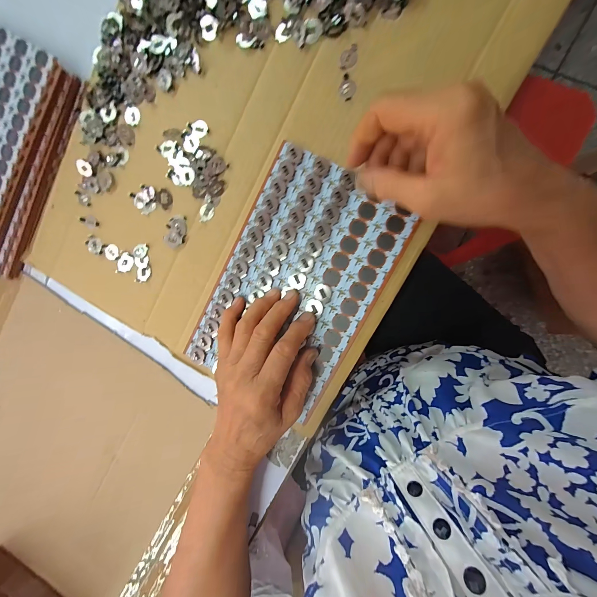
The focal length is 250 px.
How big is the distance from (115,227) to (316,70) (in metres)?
0.274

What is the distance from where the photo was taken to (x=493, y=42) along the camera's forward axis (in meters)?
0.225

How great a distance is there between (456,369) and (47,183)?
51.4cm

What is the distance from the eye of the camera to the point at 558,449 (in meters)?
0.165

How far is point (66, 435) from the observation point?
403 mm

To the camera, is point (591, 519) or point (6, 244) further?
point (6, 244)

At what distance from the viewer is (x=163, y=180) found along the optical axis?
0.281 metres

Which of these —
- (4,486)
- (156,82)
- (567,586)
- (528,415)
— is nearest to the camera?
(567,586)

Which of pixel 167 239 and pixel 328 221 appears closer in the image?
pixel 328 221

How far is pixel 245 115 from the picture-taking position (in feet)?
0.870

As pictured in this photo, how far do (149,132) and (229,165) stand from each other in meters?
0.101

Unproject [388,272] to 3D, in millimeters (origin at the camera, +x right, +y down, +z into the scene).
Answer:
(87, -26, 247)

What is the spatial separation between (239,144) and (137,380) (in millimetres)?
420

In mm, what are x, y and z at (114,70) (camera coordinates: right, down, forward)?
(-199, -247, 275)

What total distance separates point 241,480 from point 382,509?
12.5 centimetres

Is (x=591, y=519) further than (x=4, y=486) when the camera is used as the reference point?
No

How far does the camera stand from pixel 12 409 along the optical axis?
1.183 ft

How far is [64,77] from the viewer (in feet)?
0.931

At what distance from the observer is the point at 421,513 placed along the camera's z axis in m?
0.186

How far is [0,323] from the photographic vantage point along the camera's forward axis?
1.083ft

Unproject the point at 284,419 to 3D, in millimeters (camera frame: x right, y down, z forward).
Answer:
(-13, 111, 234)

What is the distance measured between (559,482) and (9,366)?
0.590m

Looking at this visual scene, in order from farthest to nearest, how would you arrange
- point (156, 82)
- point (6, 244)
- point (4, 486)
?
1. point (4, 486)
2. point (6, 244)
3. point (156, 82)
